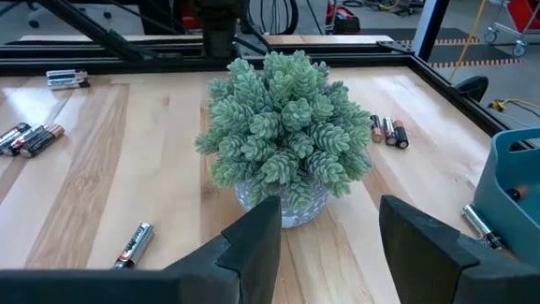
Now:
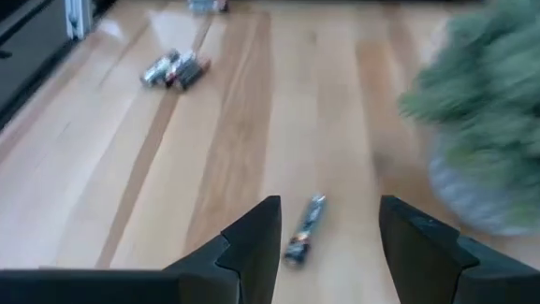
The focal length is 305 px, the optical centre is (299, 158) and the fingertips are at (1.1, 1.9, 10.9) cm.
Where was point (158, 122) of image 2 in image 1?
[2, 184]
